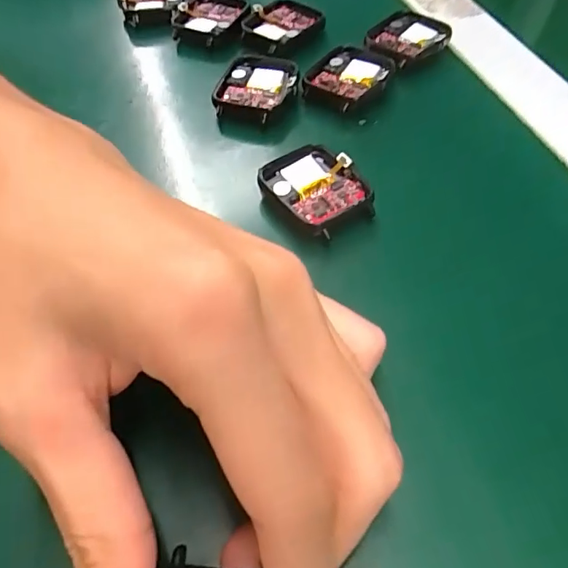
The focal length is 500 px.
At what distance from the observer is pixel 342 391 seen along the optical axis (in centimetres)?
11.5

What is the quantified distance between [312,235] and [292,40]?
0.142 meters

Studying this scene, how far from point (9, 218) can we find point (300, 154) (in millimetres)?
125

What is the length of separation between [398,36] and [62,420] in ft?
0.871

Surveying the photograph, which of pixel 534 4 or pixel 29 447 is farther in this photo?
pixel 534 4

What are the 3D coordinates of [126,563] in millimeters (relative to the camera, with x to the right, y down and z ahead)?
(-34, 61, 110)

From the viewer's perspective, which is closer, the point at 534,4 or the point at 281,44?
the point at 281,44

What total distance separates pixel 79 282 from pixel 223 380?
1.70 inches

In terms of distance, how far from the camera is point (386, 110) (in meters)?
0.253

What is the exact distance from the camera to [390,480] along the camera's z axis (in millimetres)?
117

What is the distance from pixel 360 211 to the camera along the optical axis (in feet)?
0.662

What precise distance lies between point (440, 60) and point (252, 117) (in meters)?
0.114

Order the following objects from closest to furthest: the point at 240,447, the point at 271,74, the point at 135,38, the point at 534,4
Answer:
the point at 240,447
the point at 271,74
the point at 135,38
the point at 534,4

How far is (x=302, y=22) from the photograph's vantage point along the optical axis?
0.941 feet

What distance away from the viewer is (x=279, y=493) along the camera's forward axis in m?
0.100

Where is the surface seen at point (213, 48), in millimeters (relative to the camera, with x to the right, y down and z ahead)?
(-40, -133, 280)

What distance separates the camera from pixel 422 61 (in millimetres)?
268

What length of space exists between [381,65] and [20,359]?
223 mm

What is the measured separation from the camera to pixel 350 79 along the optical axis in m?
0.255

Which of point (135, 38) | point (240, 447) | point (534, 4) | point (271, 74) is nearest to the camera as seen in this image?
point (240, 447)

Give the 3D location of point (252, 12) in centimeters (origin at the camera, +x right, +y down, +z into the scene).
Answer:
(-1.8, -15.7, 28.7)

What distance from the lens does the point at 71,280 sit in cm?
11.5

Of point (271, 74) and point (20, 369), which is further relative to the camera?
point (271, 74)
